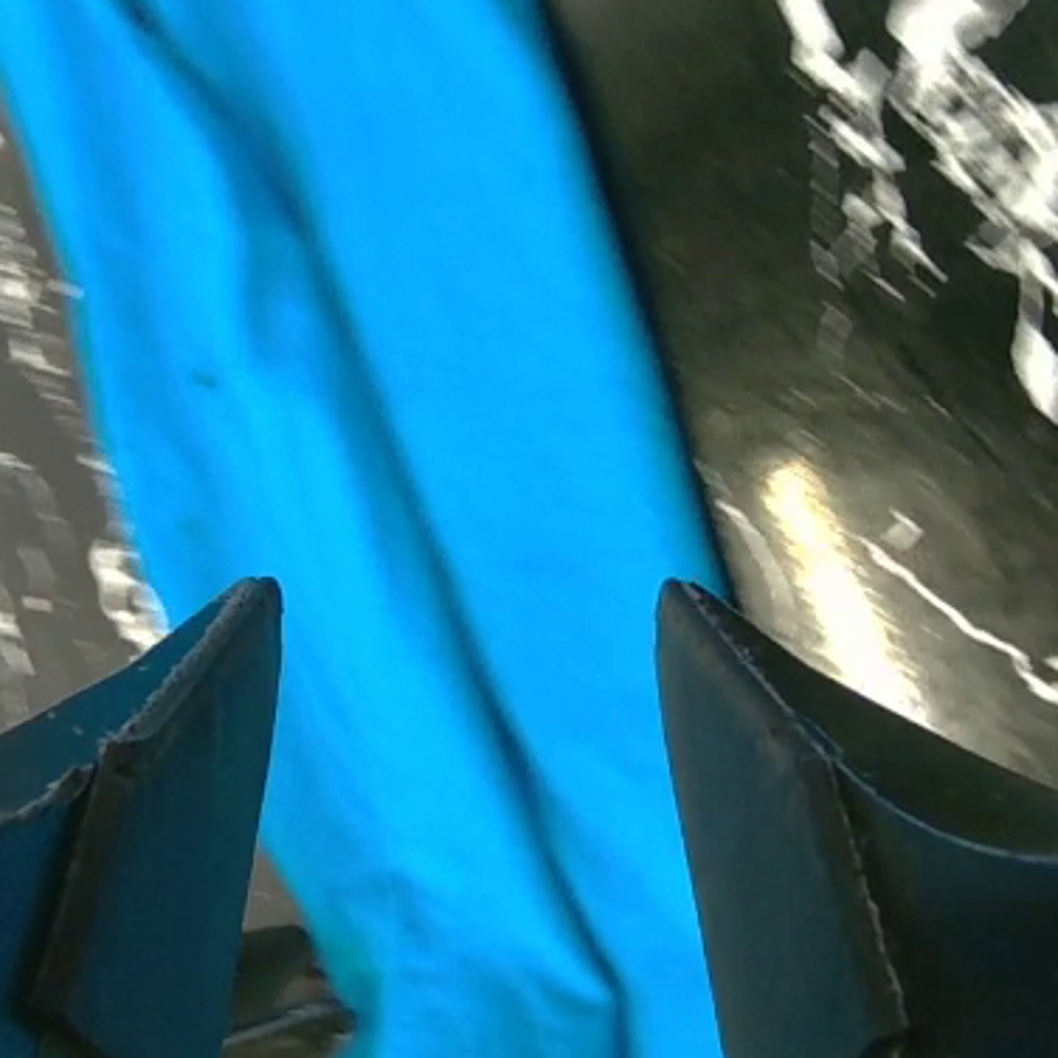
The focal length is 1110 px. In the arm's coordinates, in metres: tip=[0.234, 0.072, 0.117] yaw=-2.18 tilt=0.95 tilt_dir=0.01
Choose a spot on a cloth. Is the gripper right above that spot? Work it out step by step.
Cloth: pixel (375, 381)
Spot straight below the gripper: (788, 497)
Offset right in the picture ≈ -0.108 m
Offset up in the picture ≈ 0.021 m
Picture right, in the arm's axes = (cos(yaw), sin(yaw)) = (cos(-2.18), sin(-2.18)) = (-0.572, -0.820)
Picture up, in the arm's axes = (-sin(yaw), cos(yaw)) = (0.820, -0.572)
Move = offset right * picture right + offset up * picture up = -0.108 * (-0.572, -0.820) + 0.021 * (0.820, -0.572) = (0.079, 0.077) m
Goal = tip + move = (0.234, 0.072) + (0.079, 0.077) = (0.313, 0.149) m
Distance to move = sqrt(0.079^2 + 0.077^2) = 0.110 m
Lined up (within 0.02 m)? 0.110 >= 0.02, so no
